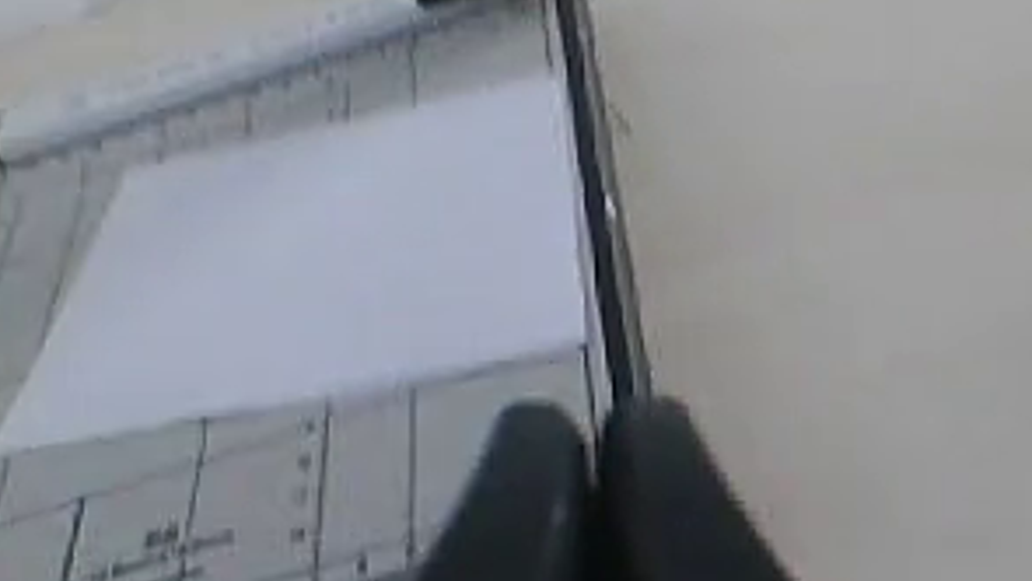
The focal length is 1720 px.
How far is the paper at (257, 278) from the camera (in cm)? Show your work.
Actual size ≈ 13.9 cm
Opposite edges: (55, 323), (578, 207)
Apparent size = √((578 − 55)² + (323 − 207)²) = 536 px
Depth = focal length × actual size ÷ apparent size = 1720 × 13.9 ÷ 536 = 44.6 cm
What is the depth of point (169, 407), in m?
0.396
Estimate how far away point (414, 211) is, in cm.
42.8
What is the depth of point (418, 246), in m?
0.417
